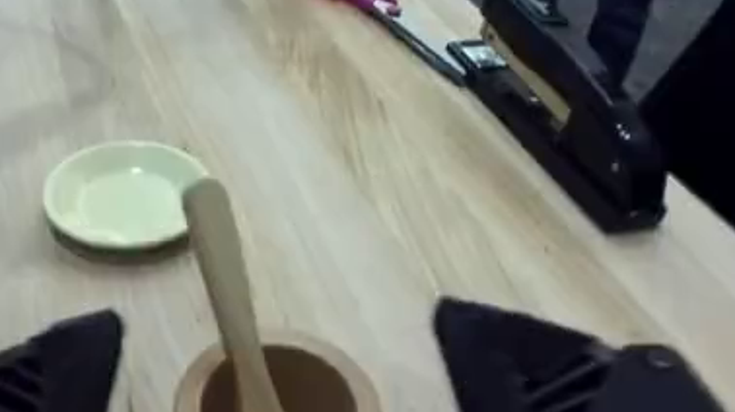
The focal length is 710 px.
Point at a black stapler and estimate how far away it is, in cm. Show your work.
Position in the image: (539, 80)
Edge pixels: (525, 147), (606, 72)
Span in pixels = sqrt((606 - 525)**2 + (147 - 72)**2) = 110 px
Actual span ~ 5.7 cm
Distance from the camera = focal length * actual span / span in pixels = 710 * 5.7 / 110 = 36.8 cm
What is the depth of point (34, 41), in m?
0.456
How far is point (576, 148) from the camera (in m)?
0.379
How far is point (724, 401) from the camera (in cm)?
28.4
